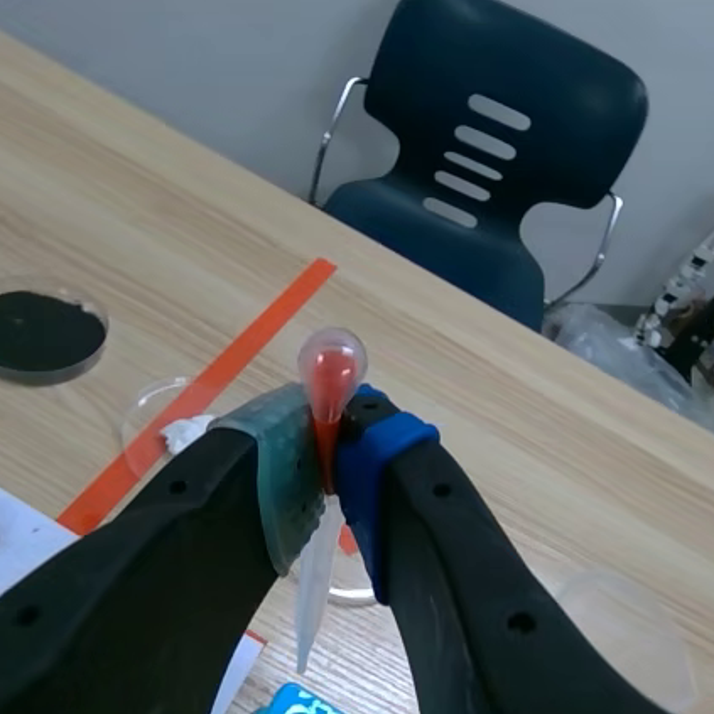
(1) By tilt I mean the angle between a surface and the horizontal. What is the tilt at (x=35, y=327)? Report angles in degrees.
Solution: 1 degree
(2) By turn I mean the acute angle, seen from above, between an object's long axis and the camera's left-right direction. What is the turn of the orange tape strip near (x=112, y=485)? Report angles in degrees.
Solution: 64 degrees
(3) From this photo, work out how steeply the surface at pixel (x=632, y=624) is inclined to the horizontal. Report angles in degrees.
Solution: 7 degrees
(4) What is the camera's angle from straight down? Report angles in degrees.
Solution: 47 degrees
